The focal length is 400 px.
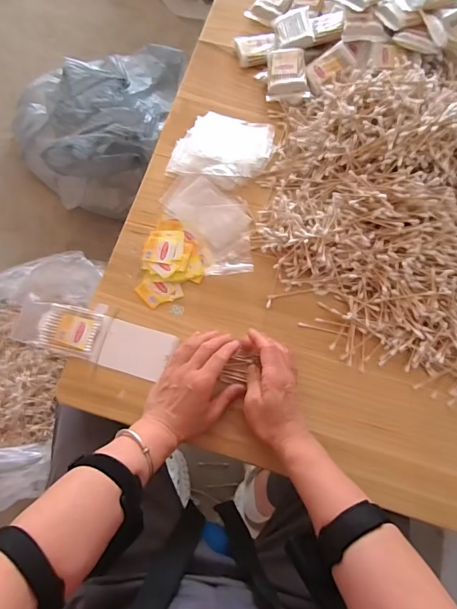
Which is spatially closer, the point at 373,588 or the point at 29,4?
the point at 373,588

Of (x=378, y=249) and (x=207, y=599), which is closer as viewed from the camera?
(x=207, y=599)

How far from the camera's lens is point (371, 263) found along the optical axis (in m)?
0.531

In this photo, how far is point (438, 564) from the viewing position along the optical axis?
84.0 cm

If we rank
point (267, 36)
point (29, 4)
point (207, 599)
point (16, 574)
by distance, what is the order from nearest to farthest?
point (16, 574) < point (207, 599) < point (267, 36) < point (29, 4)

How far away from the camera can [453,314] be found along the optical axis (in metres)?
0.515

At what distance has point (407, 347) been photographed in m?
0.518

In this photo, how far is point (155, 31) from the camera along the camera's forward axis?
4.322 feet

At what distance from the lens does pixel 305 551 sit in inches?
15.48

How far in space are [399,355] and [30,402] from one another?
724 mm

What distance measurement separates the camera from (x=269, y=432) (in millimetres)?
429

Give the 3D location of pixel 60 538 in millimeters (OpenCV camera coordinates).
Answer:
(-130, 180, 307)

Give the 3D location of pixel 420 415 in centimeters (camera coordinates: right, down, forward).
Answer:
(22.7, 13.1, 50.3)

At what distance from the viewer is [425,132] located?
0.504m

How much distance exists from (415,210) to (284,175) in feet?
0.597

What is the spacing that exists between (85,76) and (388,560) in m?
1.085

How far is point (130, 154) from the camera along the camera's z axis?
0.998m

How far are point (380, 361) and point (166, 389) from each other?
0.877 ft

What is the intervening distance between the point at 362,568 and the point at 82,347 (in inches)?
14.58

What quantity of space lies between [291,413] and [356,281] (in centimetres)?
20.2

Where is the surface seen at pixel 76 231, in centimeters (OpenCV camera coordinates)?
(-44.6, -21.4, 114.4)

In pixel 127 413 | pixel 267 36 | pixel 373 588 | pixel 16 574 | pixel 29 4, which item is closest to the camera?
pixel 16 574

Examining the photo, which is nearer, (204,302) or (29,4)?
(204,302)
